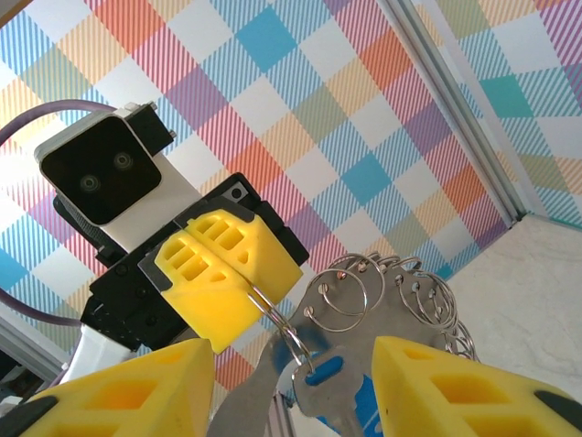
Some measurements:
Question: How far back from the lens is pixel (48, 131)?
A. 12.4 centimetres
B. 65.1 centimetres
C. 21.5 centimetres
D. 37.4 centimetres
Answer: B.

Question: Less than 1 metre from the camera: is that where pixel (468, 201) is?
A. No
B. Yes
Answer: B.

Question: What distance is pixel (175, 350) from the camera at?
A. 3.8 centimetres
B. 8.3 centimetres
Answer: B.

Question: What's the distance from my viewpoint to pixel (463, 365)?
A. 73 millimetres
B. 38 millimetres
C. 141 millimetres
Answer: A.

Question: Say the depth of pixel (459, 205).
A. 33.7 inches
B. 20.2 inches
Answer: A.

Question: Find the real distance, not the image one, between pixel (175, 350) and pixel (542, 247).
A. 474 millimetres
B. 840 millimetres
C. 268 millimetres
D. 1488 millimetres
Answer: B.

